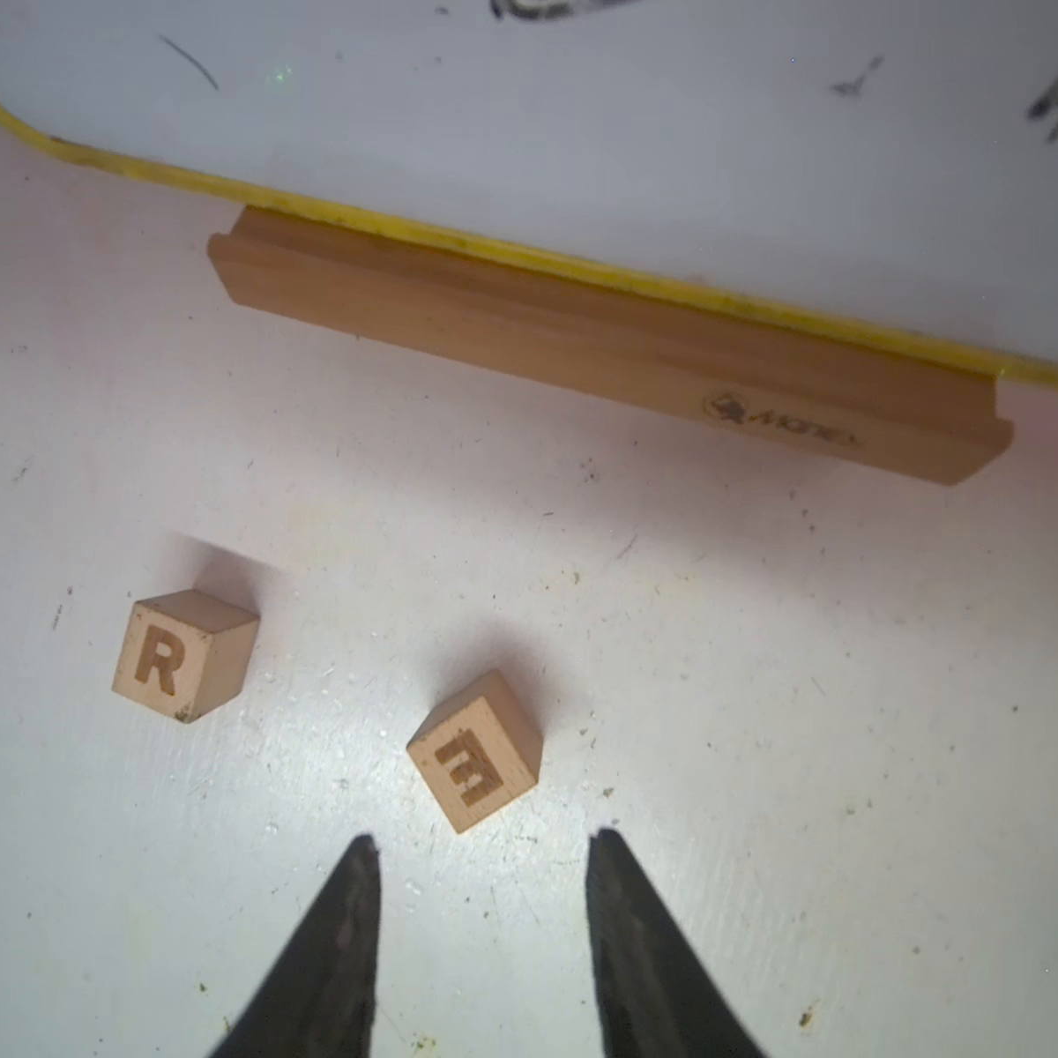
> Okay, and how long is the wooden holder at pixel (x=605, y=347) (cm)? Tell me briefly.
Roughly 20.3 centimetres.
